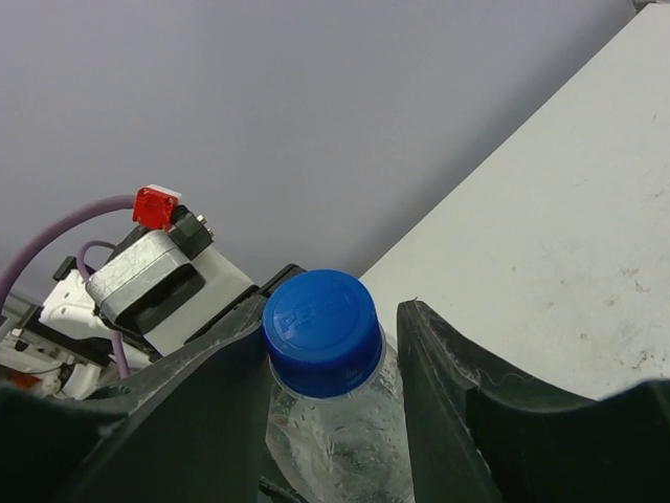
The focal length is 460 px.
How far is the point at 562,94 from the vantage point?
0.725 metres

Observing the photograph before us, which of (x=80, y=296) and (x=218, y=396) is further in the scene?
(x=80, y=296)

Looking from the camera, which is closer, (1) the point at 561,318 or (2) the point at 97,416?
(2) the point at 97,416

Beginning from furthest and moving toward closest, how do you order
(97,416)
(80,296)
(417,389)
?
(80,296), (417,389), (97,416)

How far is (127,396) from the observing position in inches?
2.74

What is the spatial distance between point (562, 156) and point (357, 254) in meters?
0.375

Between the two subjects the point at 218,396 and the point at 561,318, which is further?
the point at 561,318

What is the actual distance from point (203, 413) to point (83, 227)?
0.709 metres

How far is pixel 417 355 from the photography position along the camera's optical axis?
112mm

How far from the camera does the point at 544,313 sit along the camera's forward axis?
20.63 inches

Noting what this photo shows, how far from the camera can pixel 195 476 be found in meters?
0.070

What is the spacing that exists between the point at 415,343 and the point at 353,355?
0.017 metres

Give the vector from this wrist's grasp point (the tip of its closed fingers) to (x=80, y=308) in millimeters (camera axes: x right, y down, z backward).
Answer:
(-269, 42, -332)

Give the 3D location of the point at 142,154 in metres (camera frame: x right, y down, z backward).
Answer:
(-0.278, -0.141, -0.664)

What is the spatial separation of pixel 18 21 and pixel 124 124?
0.159 metres

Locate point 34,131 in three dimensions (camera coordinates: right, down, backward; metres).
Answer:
(-0.402, -0.160, -0.612)

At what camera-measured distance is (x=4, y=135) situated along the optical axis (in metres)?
0.604

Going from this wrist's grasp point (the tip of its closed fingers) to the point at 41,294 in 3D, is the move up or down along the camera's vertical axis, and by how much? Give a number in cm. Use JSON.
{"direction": "down", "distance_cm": 5.0}

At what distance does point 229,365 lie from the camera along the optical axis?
0.313ft

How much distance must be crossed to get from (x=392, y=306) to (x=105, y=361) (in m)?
0.406

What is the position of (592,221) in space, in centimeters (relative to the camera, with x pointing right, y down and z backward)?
(31.9, -3.7, -55.3)

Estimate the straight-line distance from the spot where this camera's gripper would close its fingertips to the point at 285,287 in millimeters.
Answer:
33

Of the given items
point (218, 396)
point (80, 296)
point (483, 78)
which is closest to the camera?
point (218, 396)

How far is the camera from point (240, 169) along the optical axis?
712 millimetres

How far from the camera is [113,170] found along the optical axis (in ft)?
2.177

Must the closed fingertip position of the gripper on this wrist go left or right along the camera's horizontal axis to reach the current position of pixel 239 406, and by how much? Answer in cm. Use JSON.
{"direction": "left", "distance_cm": 2.1}

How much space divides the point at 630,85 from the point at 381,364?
0.713 meters
